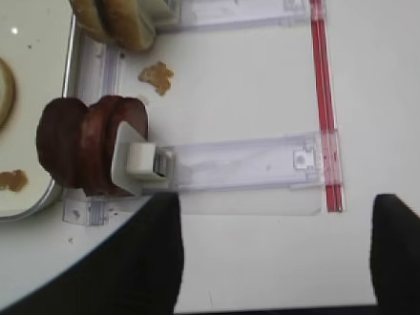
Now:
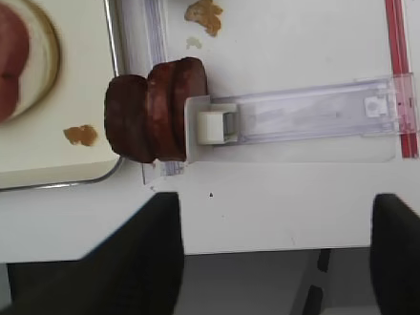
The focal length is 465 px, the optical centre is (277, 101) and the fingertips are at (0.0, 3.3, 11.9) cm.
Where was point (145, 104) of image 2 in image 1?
[82, 125]
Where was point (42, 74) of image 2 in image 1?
out of view
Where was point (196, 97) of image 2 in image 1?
[132, 127]
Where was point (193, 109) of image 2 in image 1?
[127, 136]
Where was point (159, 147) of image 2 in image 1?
[86, 164]
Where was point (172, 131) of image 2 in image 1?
[101, 150]
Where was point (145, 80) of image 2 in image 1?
[87, 108]
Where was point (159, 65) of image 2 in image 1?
[104, 97]
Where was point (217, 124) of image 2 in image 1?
[147, 153]
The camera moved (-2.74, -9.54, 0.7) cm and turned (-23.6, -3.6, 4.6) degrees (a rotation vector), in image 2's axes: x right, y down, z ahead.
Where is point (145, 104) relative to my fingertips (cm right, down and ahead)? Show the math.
Match in image 1: (82, 125)
Lens distortion: small
Corrected for the turn = (82, 125) rotated by (23.6, 3.6, -4.6) degrees = (100, -57)
Parallax in y = -57 − 104 = -161 px
Pixels from centre = -57 − 101 = -158 px
Depth = (focal length × move down − pixels from centre × move ahead) ÷ parallax = (465 × (-9.54) − (-158) × 0.7) ÷ (-161) = (-4436.1 − (-110.6)) ÷ (-161) = -4325.5 ÷ (-161) = 26.9 cm
Right of the camera = (x − centre x) × depth ÷ focal length = (145 − 277) × 26.9 ÷ 465 = -7.6 cm
Down from the camera = (y − centre y) × depth ÷ focal length = (104 − 101) × 26.9 ÷ 465 = 0.2 cm
From the fingertips = (right, down, depth) − fingertips = (-7.6, 0.2, 26.9) − (0.0, 3.3, 11.9) = (-7.6, -3.1, 15.0) cm
Is that point where the fingertips would close? no
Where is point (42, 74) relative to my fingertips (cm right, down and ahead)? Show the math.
Match in image 1: out of view, so can't triangulate
Depth ≈ 32.7 cm
Right of the camera ≈ -16.4 cm
Down from the camera ≈ -1.8 cm
From the fingertips = (right, down, depth) − fingertips = (-16.4, -1.8, 32.7) − (0.0, 3.3, 11.9) = (-16.4, -5.1, 20.8) cm
Is that point where the fingertips would close? no
